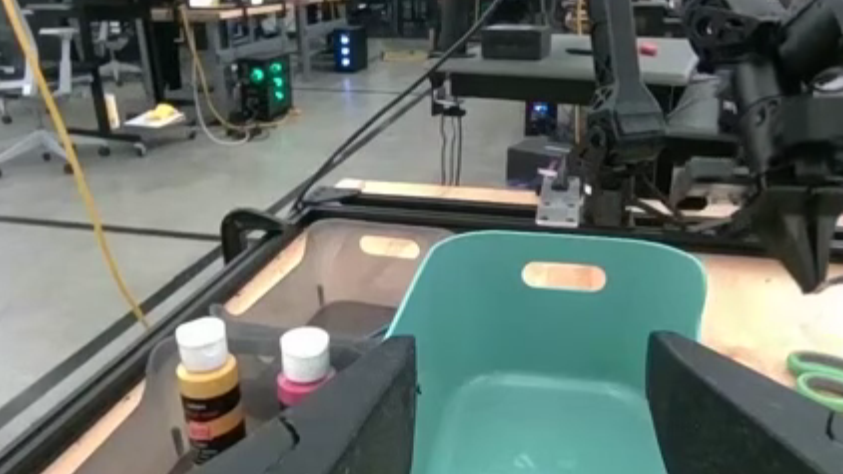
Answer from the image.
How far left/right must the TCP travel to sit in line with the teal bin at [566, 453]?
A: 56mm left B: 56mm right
B
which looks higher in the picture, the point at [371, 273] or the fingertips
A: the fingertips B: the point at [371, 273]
B
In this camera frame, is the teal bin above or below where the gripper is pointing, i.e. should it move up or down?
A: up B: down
B
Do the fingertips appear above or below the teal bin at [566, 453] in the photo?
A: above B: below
A
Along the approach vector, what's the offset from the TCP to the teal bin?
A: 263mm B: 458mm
A
